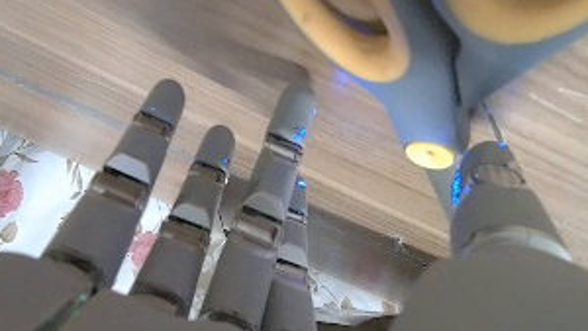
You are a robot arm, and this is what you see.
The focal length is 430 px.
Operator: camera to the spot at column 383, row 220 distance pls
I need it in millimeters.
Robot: The spot at column 383, row 220 sits about 289 mm away.
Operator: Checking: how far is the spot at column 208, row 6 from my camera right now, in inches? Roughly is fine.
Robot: I'd estimate 6 in.
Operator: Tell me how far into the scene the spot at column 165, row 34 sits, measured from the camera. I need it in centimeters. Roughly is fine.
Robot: Maybe 18 cm.
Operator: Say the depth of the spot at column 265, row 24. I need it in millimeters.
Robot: The spot at column 265, row 24 sits about 154 mm away.
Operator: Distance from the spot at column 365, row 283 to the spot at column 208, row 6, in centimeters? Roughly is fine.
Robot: That's roughly 43 cm.
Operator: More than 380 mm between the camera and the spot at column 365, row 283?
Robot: yes
